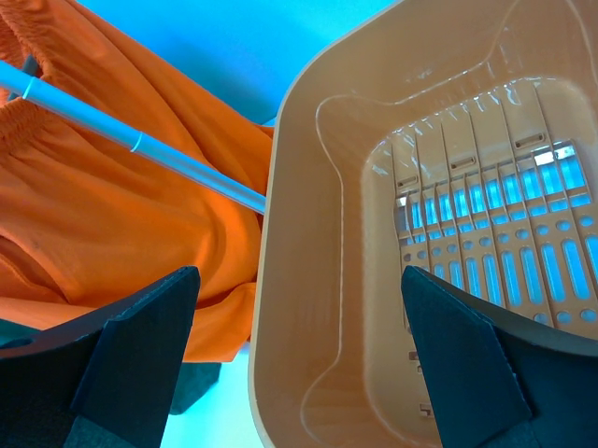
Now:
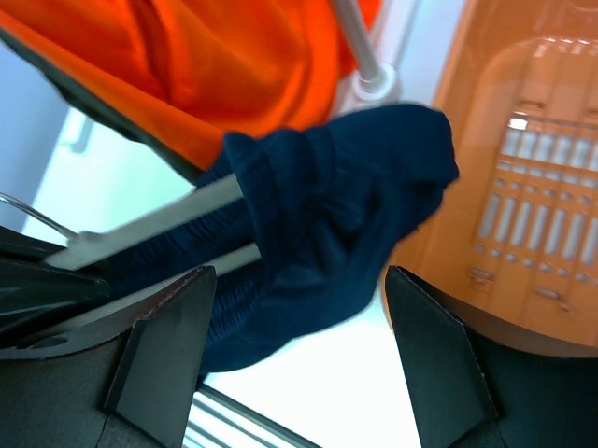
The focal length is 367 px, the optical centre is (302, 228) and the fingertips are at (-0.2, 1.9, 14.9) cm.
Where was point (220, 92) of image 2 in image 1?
[105, 282]
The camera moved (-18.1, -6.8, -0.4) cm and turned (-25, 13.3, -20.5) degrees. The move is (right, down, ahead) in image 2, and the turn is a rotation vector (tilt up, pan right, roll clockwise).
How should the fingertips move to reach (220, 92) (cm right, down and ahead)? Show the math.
In image 1: (105, 282)
Lens distortion: small
With the camera's turn undone = (105, 282) rotated by (25, -13.3, 20.5) degrees = (-23, 2)
Shift in x = -23 - 220 = -243 px
Pixels from centre = -23 - 302 = -325 px
Depth = (focal length × move right - pixels from centre × move ahead) / shift = (367 × (-18.1) - (-325) × (-0.4)) / (-243) = (-6642.7 - 130) / (-243) = -6772.7 / (-243) = 27.9 cm
Right of the camera = (x - centre x) × depth / focal length = (220 - 302) × 27.9 / 367 = -6.2 cm
Down from the camera = (y - centre y) × depth / focal length = (92 - 228) × 27.9 / 367 = -10.3 cm
From the fingertips = (right, down, depth) - fingertips = (-6.2, -10.3, 27.9) - (-0.2, 1.9, 14.9) = (-6.0, -12.2, 13.0) cm
Between the fingers? no
